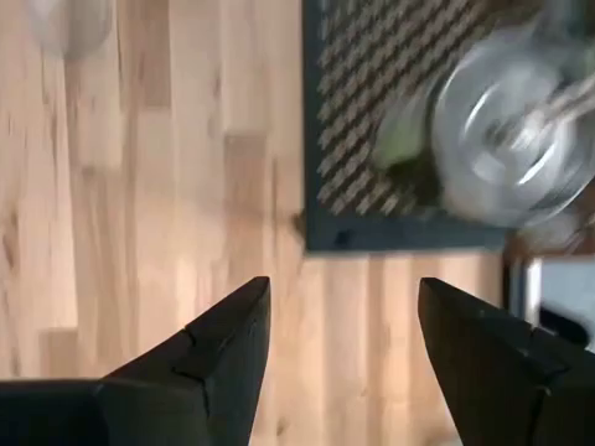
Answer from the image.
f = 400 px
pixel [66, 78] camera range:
35.0 cm
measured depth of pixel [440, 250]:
25.1 cm
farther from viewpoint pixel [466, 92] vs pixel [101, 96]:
pixel [101, 96]
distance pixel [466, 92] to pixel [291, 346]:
29.9 cm
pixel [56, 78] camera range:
35.0 cm
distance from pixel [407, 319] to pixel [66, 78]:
38.7 cm
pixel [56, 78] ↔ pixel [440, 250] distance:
34.7 cm
